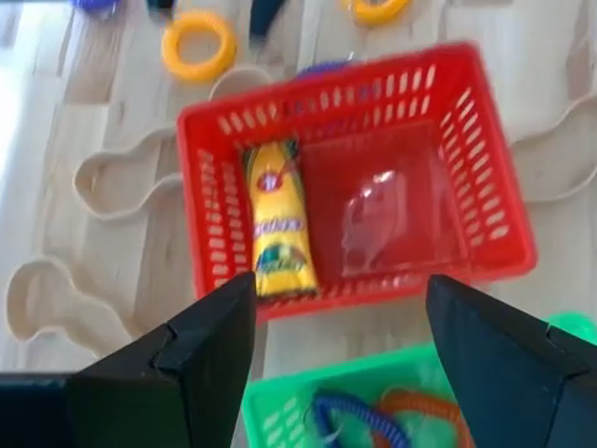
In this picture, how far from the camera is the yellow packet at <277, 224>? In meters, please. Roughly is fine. ~0.21 m
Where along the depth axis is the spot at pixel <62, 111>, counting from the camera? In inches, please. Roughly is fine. ~11 in
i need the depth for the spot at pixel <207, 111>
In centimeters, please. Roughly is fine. ~21 cm
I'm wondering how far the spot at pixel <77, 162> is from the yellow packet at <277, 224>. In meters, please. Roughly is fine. ~0.17 m
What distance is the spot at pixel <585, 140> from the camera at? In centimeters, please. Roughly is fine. ~23 cm
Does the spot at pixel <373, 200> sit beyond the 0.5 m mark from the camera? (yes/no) no
